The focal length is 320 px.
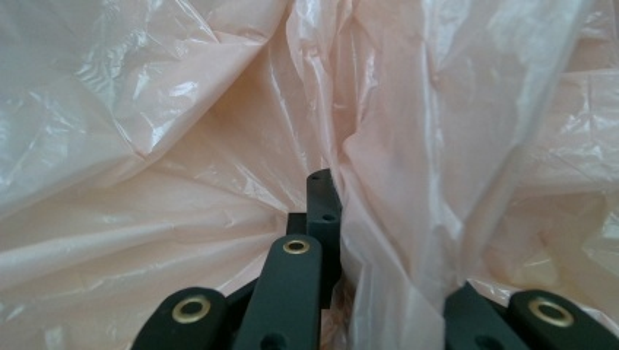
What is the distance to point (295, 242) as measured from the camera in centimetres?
7.5

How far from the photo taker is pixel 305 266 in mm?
67

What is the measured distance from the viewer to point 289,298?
58 mm

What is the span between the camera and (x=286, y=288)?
0.198 ft

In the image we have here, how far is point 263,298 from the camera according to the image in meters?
0.06
